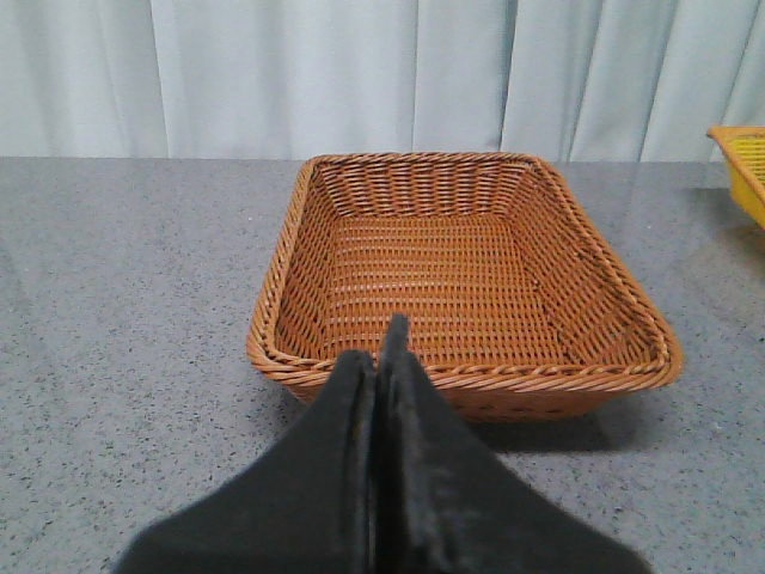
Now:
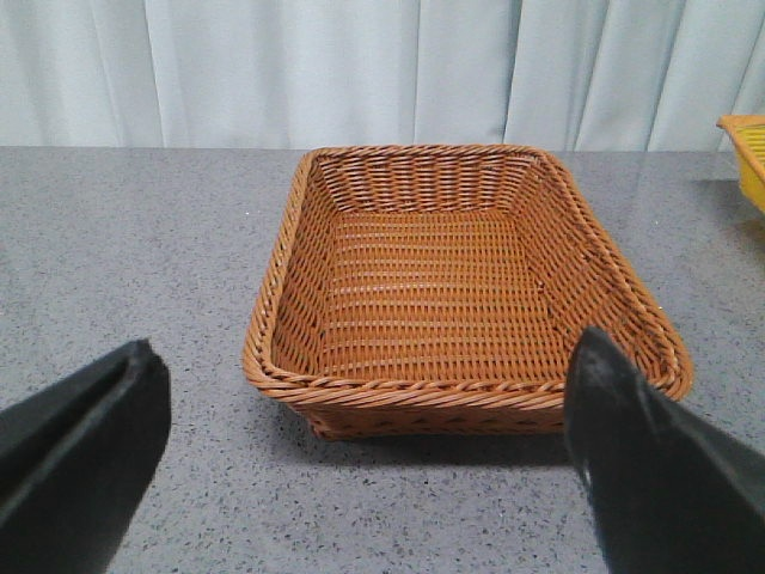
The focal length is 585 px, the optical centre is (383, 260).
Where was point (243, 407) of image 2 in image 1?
[246, 397]
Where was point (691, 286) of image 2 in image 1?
[683, 286]
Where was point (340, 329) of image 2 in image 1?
[340, 324]
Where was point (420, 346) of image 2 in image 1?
[418, 339]
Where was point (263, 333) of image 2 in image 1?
[267, 321]
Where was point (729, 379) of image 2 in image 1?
[720, 372]
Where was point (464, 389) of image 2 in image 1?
[460, 372]
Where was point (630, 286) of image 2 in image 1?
[621, 280]
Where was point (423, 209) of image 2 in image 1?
[421, 214]
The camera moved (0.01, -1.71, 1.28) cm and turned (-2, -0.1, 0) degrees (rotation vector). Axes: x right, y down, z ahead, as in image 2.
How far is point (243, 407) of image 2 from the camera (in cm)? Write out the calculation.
In image 1: (246, 397)
Lens distortion: small
Without the rotation = (246, 397) rotated by (2, 0.1, 0) degrees = (248, 376)
Parallax in y = 376 - 407 = -31 px
Pixels from centre = 376 - 260 = 116 px
Depth = (focal length × move down - pixels from centre × move ahead) / parallax = (585 × (-1.71) - 116 × 1.28) / (-31) = (-1000.35 - 148.48) / (-31) = -1148.83 / (-31) = 37.1 cm
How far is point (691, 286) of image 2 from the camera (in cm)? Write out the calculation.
In image 1: (683, 286)
Lens distortion: small
Without the rotation = (683, 286) rotated by (2, 0.1, 0) degrees = (684, 266)
Parallax in y = 266 - 286 = -20 px
Pixels from centre = 266 - 260 = 6 px
Depth = (focal length × move down - pixels from centre × move ahead) / parallax = (585 × (-1.71) - 6 × 1.28) / (-20) = (-1000.35 - 7.68) / (-20) = -1008.03 / (-20) = 50.4 cm
